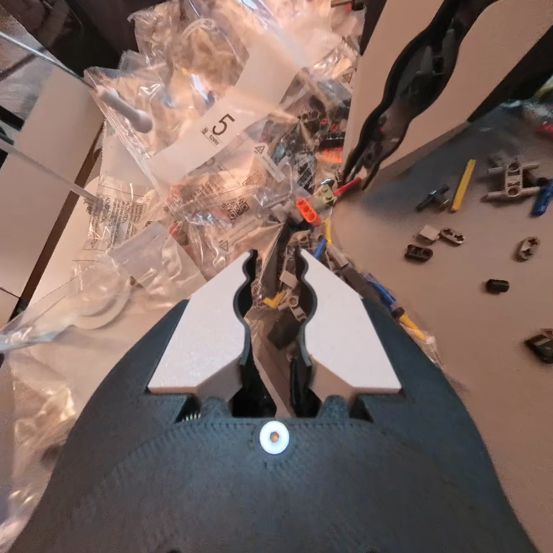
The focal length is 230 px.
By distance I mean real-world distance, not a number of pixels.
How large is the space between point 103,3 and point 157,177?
0.240 metres

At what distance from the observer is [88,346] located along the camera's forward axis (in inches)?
8.43

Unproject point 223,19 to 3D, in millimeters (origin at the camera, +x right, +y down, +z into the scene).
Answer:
(-48, -233, 210)

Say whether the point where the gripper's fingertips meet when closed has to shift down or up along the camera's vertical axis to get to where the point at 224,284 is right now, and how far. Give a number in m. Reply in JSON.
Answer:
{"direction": "down", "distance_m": 0.019}

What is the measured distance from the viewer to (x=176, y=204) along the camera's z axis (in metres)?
0.177

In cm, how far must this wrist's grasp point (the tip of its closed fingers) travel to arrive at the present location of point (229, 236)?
3.6

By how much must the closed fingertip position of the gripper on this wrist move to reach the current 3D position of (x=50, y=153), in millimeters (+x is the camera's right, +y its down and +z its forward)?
(-295, -145, 151)

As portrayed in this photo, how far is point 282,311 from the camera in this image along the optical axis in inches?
6.66

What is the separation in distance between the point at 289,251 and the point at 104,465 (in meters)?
0.131

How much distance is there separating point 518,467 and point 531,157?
19.0 centimetres

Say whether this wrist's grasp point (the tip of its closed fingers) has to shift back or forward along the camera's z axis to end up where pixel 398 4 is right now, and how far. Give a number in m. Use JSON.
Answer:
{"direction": "back", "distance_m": 0.045}

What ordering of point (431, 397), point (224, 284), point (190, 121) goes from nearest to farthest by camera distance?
1. point (431, 397)
2. point (224, 284)
3. point (190, 121)

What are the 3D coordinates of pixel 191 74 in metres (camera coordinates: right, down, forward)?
(-0.081, -0.194, 0.223)

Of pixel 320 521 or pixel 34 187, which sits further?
pixel 34 187

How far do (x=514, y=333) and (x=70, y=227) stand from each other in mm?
399

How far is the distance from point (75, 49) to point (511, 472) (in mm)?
529

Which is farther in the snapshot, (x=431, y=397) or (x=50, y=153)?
(x=50, y=153)

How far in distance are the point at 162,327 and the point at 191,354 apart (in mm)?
18

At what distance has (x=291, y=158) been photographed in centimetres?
18.0

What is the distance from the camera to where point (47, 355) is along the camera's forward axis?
0.737ft

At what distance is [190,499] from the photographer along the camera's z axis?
41 millimetres

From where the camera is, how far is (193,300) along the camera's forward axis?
0.304 feet

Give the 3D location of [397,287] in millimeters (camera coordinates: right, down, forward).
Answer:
(84, 8, 161)

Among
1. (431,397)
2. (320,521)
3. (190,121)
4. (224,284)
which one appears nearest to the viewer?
(320,521)

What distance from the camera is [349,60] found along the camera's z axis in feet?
0.596

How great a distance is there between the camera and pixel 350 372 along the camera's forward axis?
6.6cm

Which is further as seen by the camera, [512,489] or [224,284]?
[512,489]
